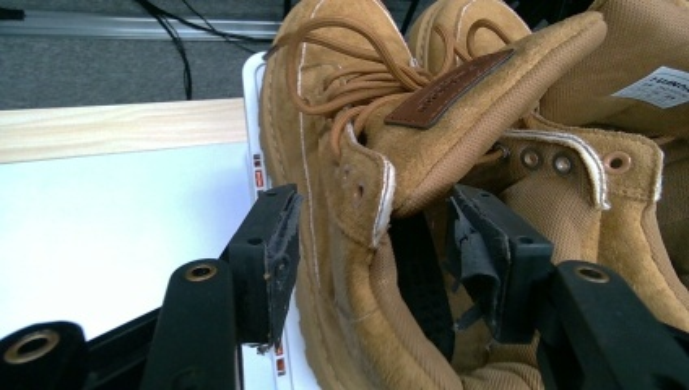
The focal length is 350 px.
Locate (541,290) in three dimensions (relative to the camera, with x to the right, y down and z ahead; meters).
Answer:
(0.042, 0.020, 0.074)

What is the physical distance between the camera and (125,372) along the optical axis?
0.061m

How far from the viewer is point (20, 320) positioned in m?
0.333

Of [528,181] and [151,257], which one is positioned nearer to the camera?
[528,181]

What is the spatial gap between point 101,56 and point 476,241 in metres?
1.338

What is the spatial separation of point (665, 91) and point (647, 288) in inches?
3.35

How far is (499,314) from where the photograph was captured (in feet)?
0.251

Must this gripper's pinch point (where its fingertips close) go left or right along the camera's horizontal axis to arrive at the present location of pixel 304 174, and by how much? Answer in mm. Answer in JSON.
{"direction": "left", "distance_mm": 31}

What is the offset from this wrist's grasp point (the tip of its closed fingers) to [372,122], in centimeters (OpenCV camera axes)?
(0.2, -3.7, 3.3)

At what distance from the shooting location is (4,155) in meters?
0.380

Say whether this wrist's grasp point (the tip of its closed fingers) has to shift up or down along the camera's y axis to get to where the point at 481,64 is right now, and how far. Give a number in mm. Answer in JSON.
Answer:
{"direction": "up", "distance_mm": 53}

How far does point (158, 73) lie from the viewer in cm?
110.6

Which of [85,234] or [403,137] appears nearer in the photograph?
[403,137]

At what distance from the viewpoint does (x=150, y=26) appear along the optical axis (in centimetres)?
113.9

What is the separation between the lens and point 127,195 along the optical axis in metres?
0.383

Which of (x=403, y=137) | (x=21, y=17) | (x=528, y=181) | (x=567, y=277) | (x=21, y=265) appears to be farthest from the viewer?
(x=21, y=17)

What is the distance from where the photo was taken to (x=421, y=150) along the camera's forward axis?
0.350ft

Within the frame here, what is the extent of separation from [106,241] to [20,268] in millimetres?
77

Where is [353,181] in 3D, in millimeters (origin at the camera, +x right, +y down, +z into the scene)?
(3, -5, 117)

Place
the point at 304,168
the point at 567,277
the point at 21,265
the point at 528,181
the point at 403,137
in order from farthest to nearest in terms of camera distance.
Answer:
the point at 21,265 → the point at 304,168 → the point at 528,181 → the point at 403,137 → the point at 567,277

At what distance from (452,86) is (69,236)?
40.8cm

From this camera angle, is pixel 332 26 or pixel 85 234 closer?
pixel 332 26

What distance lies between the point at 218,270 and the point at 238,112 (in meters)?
0.423

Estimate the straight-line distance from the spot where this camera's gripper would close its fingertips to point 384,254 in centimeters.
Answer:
1.2

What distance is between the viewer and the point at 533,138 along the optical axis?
0.467 feet

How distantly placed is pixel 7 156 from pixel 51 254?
12.7cm

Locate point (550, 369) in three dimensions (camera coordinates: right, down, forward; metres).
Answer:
(0.040, 0.034, 0.069)
